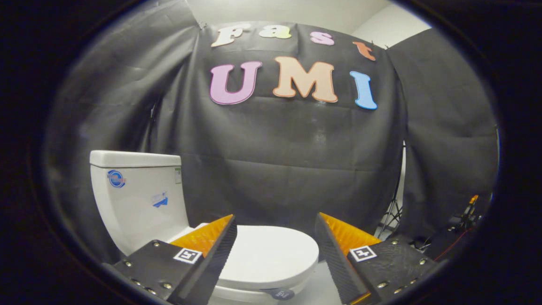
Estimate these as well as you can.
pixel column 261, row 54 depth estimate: 29.8 in.
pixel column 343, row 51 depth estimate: 30.0 in.
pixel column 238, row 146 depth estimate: 27.7 in.
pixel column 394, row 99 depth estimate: 28.7 in.
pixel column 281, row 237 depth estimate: 17.5 in.
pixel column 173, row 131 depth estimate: 28.2 in.
